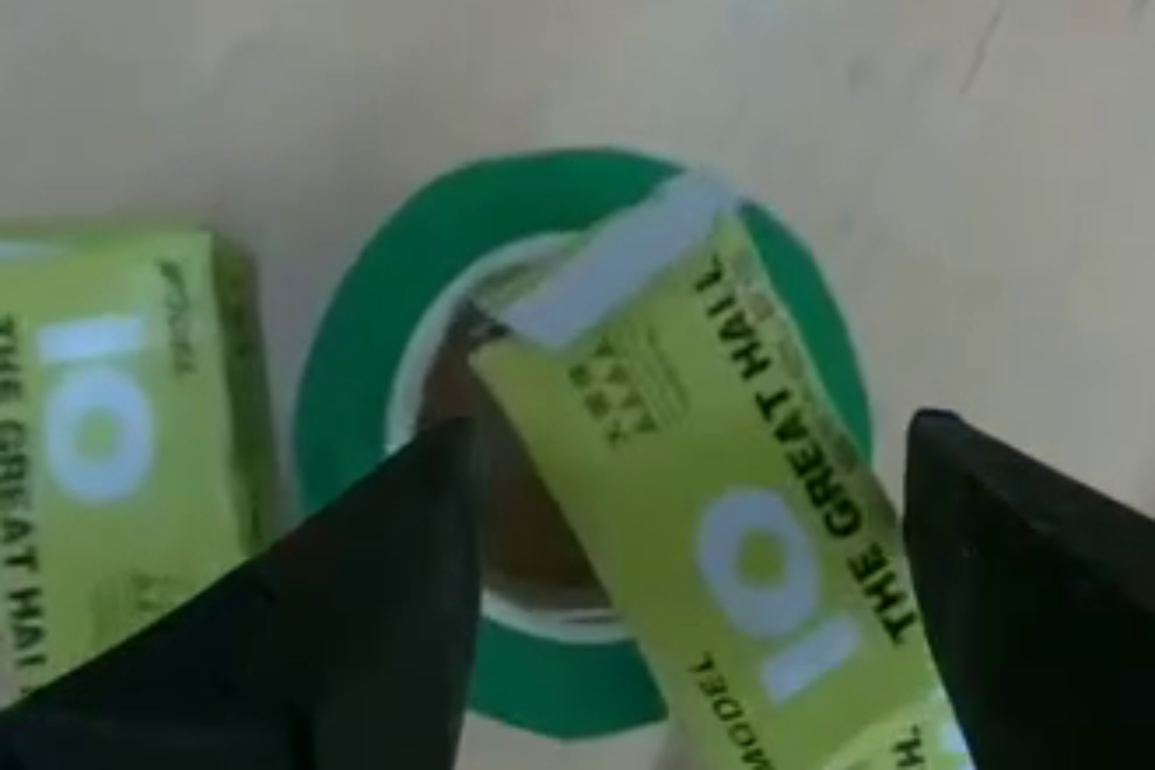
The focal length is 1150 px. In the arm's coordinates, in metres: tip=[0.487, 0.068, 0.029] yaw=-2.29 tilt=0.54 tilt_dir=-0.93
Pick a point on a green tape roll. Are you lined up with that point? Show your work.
Green tape roll: at (558, 680)
Going straight down, the gripper lands at: (720, 486)
Offset right in the image ≈ -0.015 m
Offset up in the image ≈ -0.020 m
Image right, in the arm's axes = (cos(yaw), sin(yaw)) = (cos(-2.29), sin(-2.29)) = (-0.659, -0.752)
Image up, in the arm's axes = (-sin(yaw), cos(yaw)) = (0.752, -0.659)
Move = offset right × image right + offset up × image up = -0.015 × (-0.659, -0.752) + (-0.020) × (0.752, -0.659) = (-0.005, 0.024) m
New position = tip + move = (0.487, 0.068) + (-0.005, 0.024) = (0.482, 0.092) m
Distance to move = √((-0.005)² + 0.024²) = 0.025 m
Lined up (within 0.02 m)? 0.025 ≥ 0.02, so no
